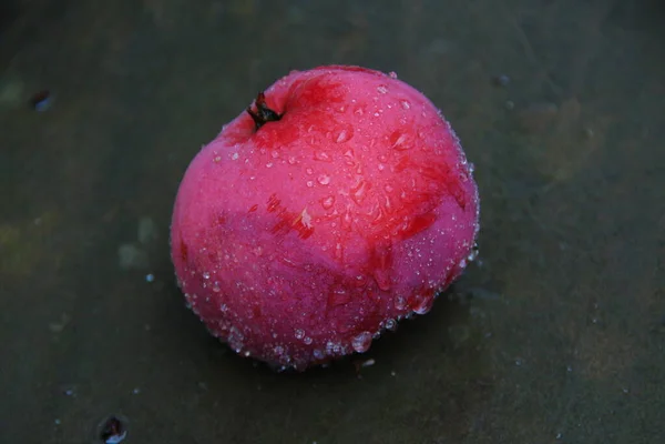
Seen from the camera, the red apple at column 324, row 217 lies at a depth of 262 millimeters.
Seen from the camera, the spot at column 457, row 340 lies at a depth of 298 millimeters.
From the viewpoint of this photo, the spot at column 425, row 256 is 271 millimeters away.
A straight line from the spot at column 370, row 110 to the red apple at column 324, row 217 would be 28 millimeters long.
